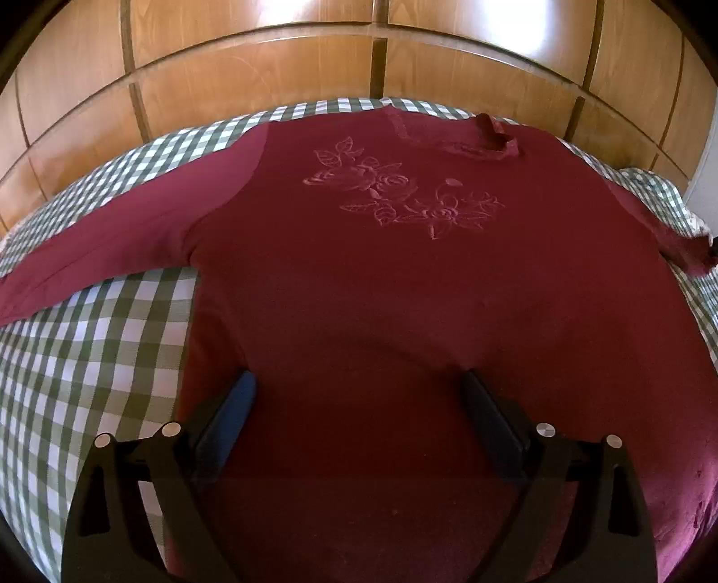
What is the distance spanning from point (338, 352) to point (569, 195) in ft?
0.727

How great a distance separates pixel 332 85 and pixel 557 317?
397 mm

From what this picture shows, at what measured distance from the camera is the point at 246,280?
12.6 cm

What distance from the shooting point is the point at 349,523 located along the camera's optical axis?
0.213 feet

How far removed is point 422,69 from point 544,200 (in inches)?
11.63

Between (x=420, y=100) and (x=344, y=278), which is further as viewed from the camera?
(x=420, y=100)

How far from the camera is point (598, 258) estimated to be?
13.9 cm

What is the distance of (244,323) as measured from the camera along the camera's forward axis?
0.116 meters

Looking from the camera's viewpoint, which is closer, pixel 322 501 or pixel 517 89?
pixel 322 501

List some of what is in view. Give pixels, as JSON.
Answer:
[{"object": "checked bed", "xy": [103, 350]}]

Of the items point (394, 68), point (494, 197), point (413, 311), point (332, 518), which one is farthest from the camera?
point (394, 68)

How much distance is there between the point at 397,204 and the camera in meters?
0.157

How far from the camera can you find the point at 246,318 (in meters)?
0.117

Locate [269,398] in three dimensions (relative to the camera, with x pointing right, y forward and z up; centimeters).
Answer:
(-3.5, 9.9, -4.1)

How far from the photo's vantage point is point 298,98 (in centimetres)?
33.2

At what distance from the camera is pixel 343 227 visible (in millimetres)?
144

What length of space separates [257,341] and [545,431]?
0.111m

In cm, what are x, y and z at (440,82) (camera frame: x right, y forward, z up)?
(12.1, 32.0, 31.6)
